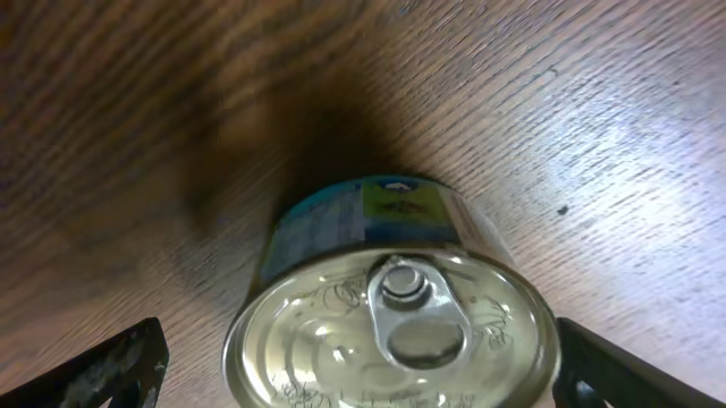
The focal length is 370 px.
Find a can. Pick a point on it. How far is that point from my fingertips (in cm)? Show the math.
Where the fingertips would meet: pixel (359, 338), depth ≈ 9.5 cm
Can: pixel (394, 319), depth ≈ 7.7 cm
Forward = object depth − fingertip depth = 7.7 − 9.5 = -1.8 cm
Right of the fingertips ≈ 0.7 cm
Down from the fingertips ≈ -1.1 cm
Straight-line distance = √(forward² + right² + down²) = √((-1.8)² + 0.7² + (-1.1)²) = 2.2 cm
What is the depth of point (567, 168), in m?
0.097
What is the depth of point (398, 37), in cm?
8.1
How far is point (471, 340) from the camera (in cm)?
8.2
